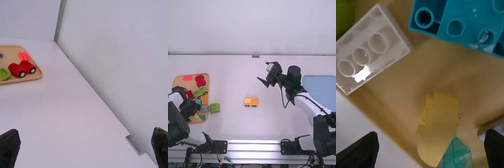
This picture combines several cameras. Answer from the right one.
| side offset from the fingertips to the wooden tray near 393,90 (cm; use signs: + is right) | -3.1 |
| the wooden tray near 393,90 approach depth from fingertips (cm) | 3.9 |
| Cam-frame TCP up/down to face the wooden tray near 393,90 | up |
